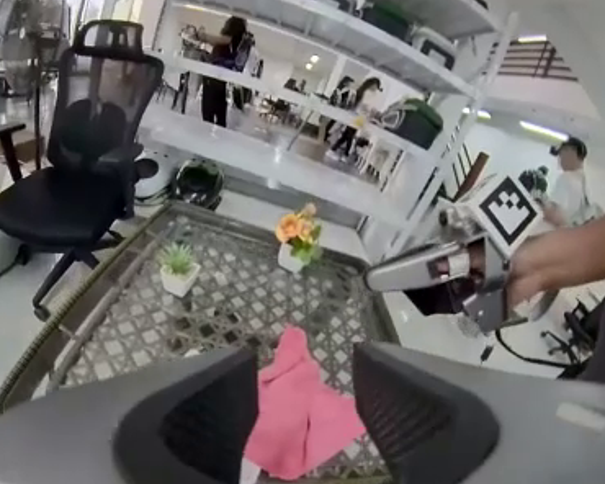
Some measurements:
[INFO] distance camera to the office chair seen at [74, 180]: 32in.
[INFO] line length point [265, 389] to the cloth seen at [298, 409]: 2in.
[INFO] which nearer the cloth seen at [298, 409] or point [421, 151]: The cloth seen at [298, 409].
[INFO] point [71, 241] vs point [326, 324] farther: Point [71, 241].
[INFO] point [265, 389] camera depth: 12in.
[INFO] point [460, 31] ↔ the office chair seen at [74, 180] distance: 91in.
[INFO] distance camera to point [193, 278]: 17in.
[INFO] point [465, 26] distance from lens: 39in.
